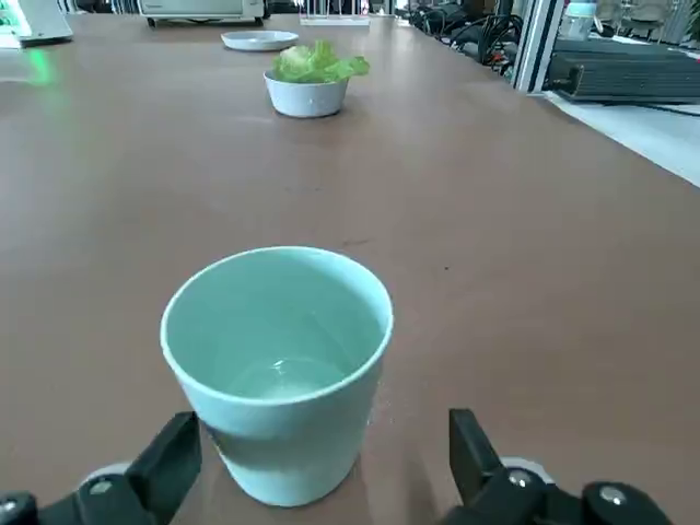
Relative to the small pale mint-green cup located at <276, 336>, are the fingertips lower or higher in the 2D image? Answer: Lower.
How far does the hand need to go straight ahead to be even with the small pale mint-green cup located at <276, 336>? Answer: 1.7 in.
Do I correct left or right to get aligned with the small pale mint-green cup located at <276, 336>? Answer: Left.
